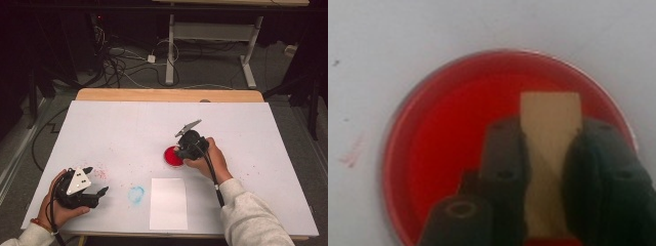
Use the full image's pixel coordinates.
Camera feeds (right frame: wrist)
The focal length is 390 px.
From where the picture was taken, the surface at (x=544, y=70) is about 124mm away.
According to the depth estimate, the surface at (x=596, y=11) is 148mm from the camera.
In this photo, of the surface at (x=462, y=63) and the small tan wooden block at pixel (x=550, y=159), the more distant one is the surface at (x=462, y=63).
